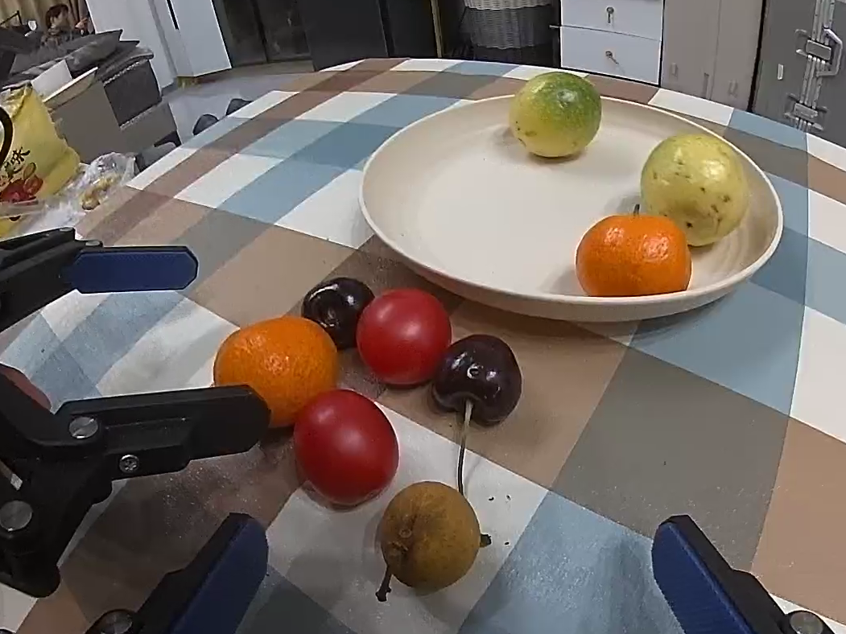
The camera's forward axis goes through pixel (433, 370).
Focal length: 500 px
Q: Where would the dark cherry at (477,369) be in the camera's coordinate system (x right, y down, z forward)? Give x, y, z in metres.
A: 0.005, -0.005, 0.143
